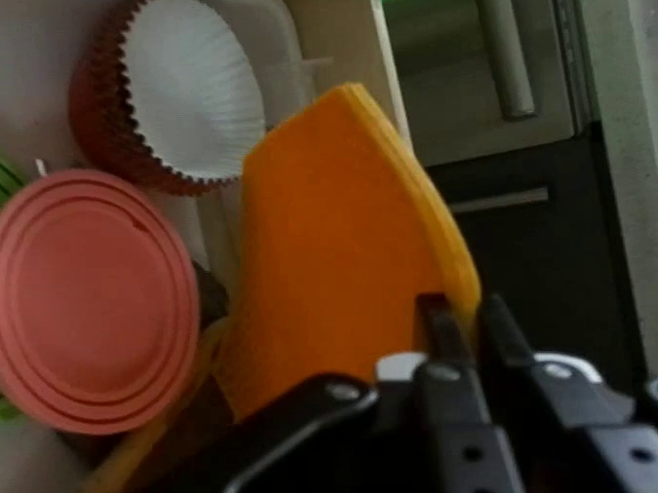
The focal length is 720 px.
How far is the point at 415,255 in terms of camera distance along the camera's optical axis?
0.18 metres

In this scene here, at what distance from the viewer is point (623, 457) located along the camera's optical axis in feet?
0.31

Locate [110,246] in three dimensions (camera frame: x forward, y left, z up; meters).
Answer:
(0.254, 0.078, 0.000)

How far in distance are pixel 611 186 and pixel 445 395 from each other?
1.631ft

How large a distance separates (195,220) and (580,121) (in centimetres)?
36.9

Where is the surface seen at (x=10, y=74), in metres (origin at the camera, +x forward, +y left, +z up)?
(0.245, 0.109, 0.059)

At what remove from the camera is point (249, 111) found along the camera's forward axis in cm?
29.2

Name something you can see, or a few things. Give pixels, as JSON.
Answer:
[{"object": "orange mat", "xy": [334, 242]}]

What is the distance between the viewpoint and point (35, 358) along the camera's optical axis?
221 mm

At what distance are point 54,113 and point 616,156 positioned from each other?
44.2cm

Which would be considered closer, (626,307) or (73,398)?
(73,398)

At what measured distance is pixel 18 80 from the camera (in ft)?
0.81

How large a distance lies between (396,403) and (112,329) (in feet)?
0.50

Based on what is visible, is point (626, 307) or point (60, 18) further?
point (626, 307)

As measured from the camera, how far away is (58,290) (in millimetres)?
233

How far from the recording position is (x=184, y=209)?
30.6cm

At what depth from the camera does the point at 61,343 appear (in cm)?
23.0

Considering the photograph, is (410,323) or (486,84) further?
(486,84)
